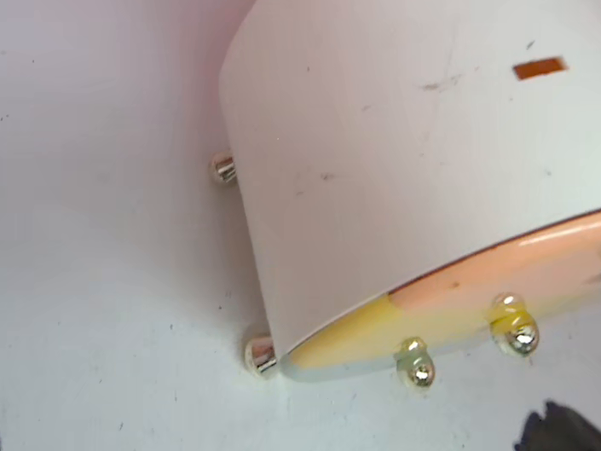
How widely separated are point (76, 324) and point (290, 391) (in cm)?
14.1

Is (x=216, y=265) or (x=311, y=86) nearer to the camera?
(x=311, y=86)

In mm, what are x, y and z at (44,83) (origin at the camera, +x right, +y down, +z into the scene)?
(-180, -94, 379)

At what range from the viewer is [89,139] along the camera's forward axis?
38.2 cm

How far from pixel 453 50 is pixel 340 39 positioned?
51 millimetres

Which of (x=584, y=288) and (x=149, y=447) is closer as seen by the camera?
(x=584, y=288)

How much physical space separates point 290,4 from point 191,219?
17.4cm

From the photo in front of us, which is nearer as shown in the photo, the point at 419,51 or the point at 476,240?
the point at 476,240

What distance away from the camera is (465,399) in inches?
18.34

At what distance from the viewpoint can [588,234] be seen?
219 millimetres

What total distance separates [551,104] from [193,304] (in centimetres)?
24.5

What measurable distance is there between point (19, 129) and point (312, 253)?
225 mm

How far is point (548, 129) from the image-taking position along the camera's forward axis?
0.217 metres

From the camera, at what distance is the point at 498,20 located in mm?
234

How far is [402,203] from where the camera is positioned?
0.226 m

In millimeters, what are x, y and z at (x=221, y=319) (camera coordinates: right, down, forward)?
(-53, 54, 386)

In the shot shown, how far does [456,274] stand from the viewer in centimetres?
21.8

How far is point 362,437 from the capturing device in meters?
0.408

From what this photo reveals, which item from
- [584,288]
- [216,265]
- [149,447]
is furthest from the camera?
[216,265]

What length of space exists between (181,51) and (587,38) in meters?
0.310

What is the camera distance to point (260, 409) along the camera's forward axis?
1.239ft

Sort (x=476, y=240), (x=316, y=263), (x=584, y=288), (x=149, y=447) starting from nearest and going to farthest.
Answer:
(x=476, y=240), (x=316, y=263), (x=584, y=288), (x=149, y=447)

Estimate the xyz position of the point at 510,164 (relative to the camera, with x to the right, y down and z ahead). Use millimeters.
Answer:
(75, -22, 214)
